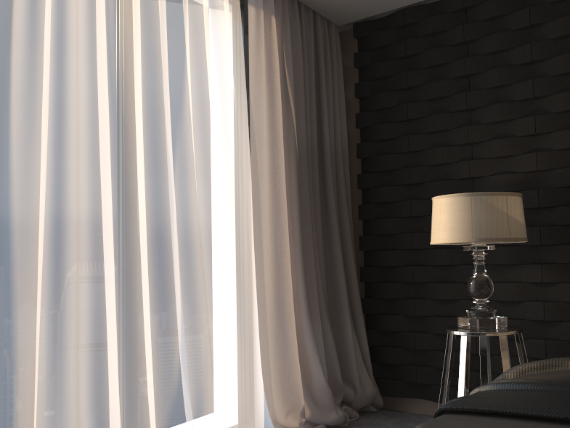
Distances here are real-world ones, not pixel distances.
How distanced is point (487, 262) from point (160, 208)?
1.81 metres

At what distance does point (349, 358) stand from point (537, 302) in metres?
1.14

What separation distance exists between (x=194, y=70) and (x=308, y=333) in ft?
4.89

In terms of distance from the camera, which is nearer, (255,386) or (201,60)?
(201,60)

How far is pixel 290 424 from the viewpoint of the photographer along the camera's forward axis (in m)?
3.48

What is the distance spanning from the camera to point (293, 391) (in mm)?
3445

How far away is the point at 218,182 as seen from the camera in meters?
3.15

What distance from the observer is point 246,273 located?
333cm

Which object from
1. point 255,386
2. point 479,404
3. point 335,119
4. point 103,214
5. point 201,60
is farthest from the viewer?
point 335,119

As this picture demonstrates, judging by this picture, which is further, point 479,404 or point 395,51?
point 395,51

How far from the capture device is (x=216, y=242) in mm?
3130

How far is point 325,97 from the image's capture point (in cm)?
397

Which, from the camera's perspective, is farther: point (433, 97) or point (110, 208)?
point (433, 97)

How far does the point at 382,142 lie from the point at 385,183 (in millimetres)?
262

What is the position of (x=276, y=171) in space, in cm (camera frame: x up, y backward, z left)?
(23, -352, 4)

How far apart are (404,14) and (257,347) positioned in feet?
7.19

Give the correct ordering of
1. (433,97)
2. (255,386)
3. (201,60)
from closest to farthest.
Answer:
(201,60)
(255,386)
(433,97)

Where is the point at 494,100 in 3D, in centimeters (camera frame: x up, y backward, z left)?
(64, -350, -118)

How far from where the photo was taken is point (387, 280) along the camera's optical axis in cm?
396

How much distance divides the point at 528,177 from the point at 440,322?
3.21ft

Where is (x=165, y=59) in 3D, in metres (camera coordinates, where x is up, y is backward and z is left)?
(0.68, -2.86, 0.52)

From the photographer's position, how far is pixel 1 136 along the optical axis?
2.26m

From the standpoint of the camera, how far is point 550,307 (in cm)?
321
